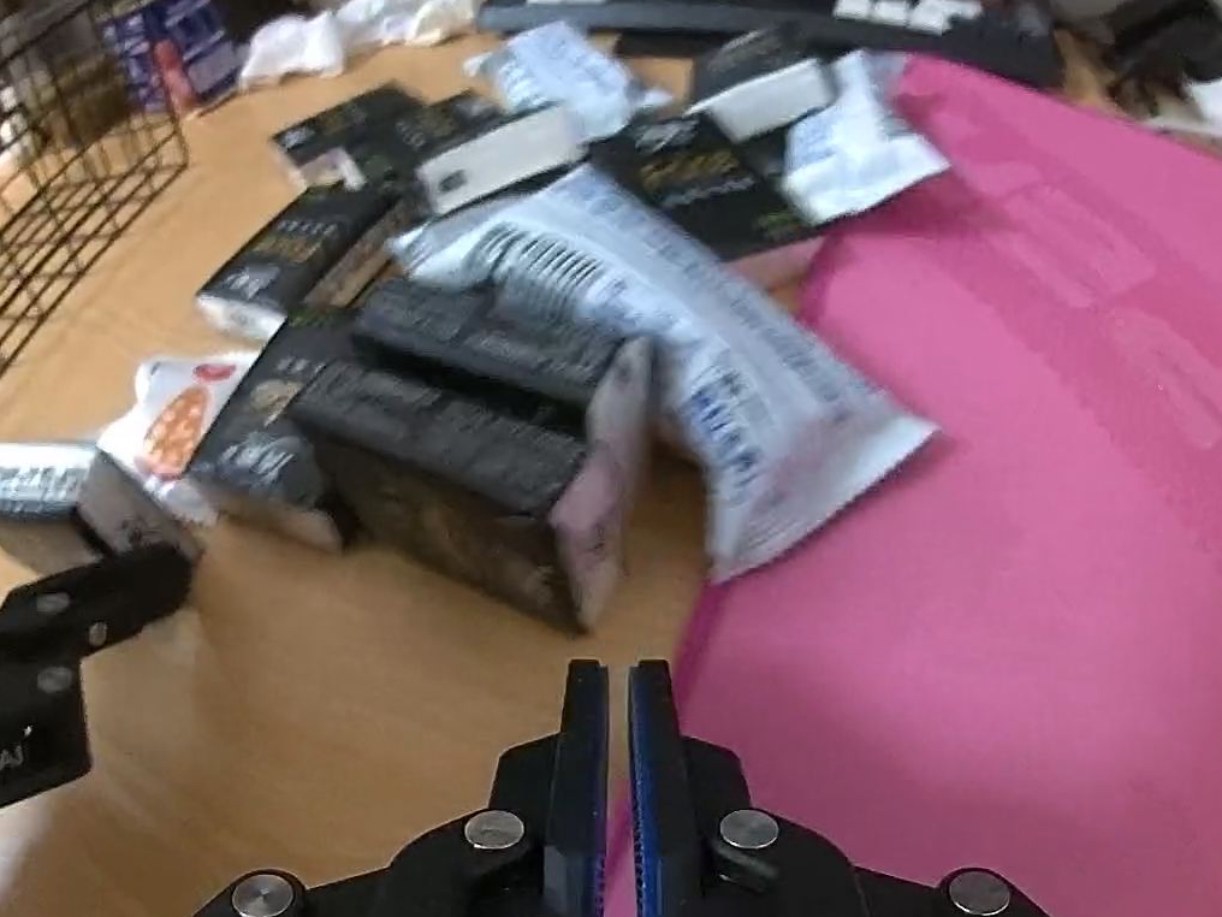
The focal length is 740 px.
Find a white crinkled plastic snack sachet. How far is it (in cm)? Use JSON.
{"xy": [792, 435], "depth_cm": 14.1}
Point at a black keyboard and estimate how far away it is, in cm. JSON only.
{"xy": [885, 0], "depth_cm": 28.5}
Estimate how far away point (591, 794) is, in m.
0.082
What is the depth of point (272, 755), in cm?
14.0
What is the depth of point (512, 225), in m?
0.152
